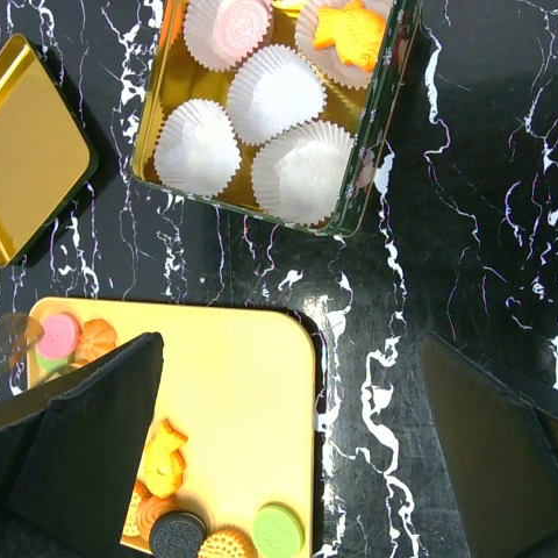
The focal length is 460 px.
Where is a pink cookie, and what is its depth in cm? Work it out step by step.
Position in the image: (59, 342)
Edge pixels: (53, 359), (64, 314)
Apparent size = sqrt((64 - 53)**2 + (359 - 314)**2) = 46 px
Real size ~ 4.4 cm
Depth = focal length * real size / apparent size = 460 * 4.4 / 46 = 44.0 cm
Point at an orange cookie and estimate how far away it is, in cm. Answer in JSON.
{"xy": [152, 508], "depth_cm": 38.7}
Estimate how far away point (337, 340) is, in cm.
33.6
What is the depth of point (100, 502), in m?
0.103
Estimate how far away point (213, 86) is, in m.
0.350
